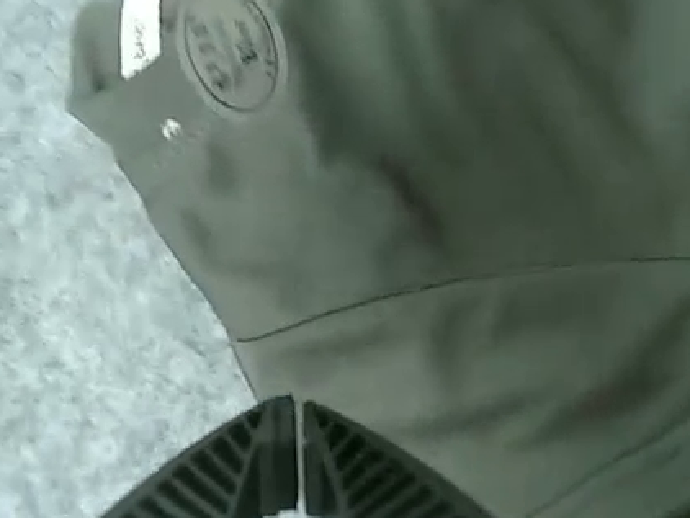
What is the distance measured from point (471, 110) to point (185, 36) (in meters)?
0.077

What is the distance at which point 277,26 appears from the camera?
19.2 cm

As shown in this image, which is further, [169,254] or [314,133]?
[169,254]

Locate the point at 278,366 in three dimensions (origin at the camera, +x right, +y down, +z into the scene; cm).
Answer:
(-1.9, 3.0, 20.5)

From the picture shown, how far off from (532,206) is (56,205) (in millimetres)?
139

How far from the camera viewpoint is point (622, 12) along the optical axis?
19.9 centimetres

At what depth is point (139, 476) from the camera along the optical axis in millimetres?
213

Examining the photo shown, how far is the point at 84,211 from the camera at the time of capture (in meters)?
0.221

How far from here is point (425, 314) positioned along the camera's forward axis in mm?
199

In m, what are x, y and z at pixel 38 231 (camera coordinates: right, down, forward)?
(-0.092, -0.008, 0.222)

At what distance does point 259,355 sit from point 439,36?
9.9 centimetres

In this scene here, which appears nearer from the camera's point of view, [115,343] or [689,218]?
[689,218]

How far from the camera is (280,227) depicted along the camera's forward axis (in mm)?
198

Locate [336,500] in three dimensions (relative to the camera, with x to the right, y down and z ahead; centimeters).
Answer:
(-0.1, 3.5, 10.4)

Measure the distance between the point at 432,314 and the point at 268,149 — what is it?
0.203 ft

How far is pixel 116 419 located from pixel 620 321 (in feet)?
0.474

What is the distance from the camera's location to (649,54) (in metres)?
0.197

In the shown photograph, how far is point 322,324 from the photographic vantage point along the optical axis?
0.657 ft

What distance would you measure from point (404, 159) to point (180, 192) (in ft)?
0.200

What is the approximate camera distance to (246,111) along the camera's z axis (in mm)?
192
